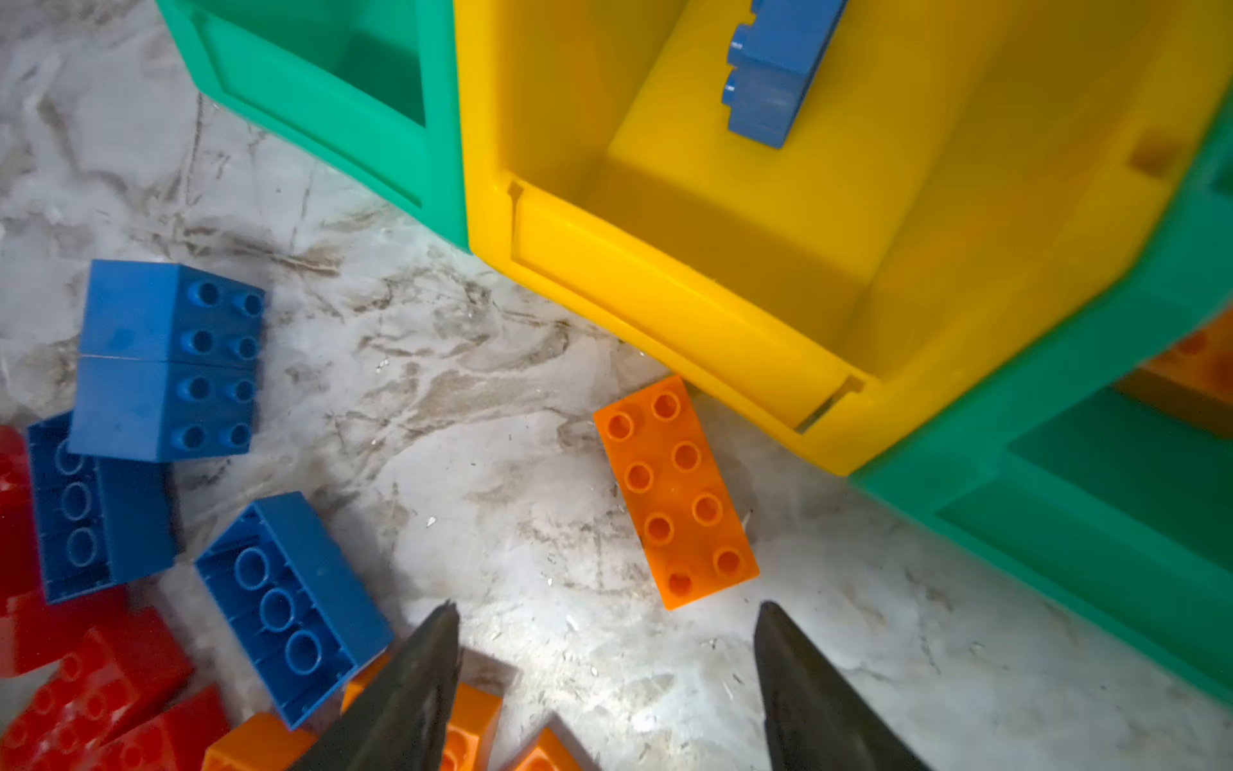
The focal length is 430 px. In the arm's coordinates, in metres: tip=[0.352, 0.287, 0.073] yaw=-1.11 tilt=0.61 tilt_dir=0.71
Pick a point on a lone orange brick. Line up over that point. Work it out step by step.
Lone orange brick: at (675, 491)
Where the gripper would land: (635, 561)
Offset right in the picture ≈ 0.014 m
Offset up in the picture ≈ 0.023 m
Picture right, in the arm's axes = (cos(yaw), sin(yaw)) = (cos(-1.11), sin(-1.11)) = (0.445, -0.896)
Picture up, in the arm's axes = (-sin(yaw), cos(yaw)) = (0.896, 0.445)
Move = offset right · picture right + offset up · picture up = 0.014 · (0.445, -0.896) + 0.023 · (0.896, 0.445) = (0.027, -0.002) m
Target = tip + move = (0.352, 0.287) + (0.027, -0.002) = (0.379, 0.285) m
Length of the move = √(0.027² + (-0.002)²) = 0.027 m
Lined up to begin with (within 0.02 m)? 0.027 ≥ 0.02, so no
